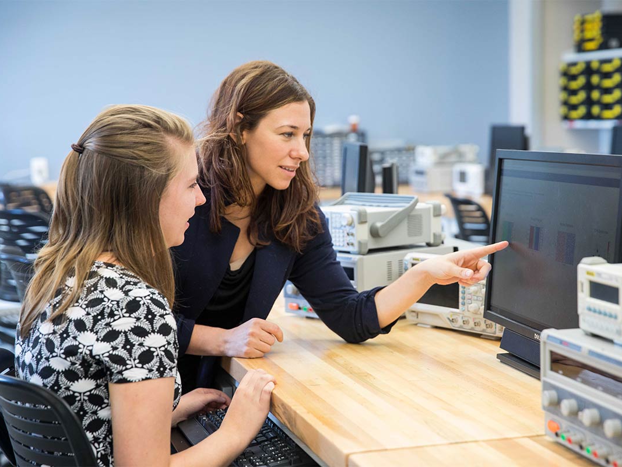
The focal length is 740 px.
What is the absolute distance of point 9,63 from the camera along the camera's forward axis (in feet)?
18.0

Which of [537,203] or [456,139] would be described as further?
[456,139]

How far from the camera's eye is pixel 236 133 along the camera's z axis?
1772mm

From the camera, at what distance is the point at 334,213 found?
2.07 meters

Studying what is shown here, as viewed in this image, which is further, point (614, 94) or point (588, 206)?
point (614, 94)

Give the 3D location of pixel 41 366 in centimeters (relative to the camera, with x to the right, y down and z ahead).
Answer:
(-43, 21, 120)

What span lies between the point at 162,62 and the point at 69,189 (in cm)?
476

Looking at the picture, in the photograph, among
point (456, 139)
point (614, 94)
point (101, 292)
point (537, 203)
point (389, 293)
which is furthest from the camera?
point (456, 139)

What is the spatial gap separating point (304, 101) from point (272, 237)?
0.34m

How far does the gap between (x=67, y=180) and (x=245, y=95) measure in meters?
0.59

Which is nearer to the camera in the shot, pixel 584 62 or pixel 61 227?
pixel 61 227

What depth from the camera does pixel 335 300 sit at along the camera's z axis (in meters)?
1.81

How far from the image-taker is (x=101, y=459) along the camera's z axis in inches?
48.0

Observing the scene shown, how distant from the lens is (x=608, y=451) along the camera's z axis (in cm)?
98

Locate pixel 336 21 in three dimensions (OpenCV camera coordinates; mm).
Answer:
(214, -1765, 6213)

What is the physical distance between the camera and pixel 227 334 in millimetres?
1695

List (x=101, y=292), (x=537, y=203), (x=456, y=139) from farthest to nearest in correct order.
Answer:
(x=456, y=139) → (x=537, y=203) → (x=101, y=292)

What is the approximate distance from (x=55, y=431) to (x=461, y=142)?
19.3ft

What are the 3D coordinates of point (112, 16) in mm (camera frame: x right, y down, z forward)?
(-1510, -1650, 5671)

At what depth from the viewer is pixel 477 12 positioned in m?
6.56

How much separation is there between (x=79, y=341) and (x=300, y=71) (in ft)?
16.9

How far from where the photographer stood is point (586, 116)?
580 centimetres

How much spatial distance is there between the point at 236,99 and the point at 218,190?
0.22 metres
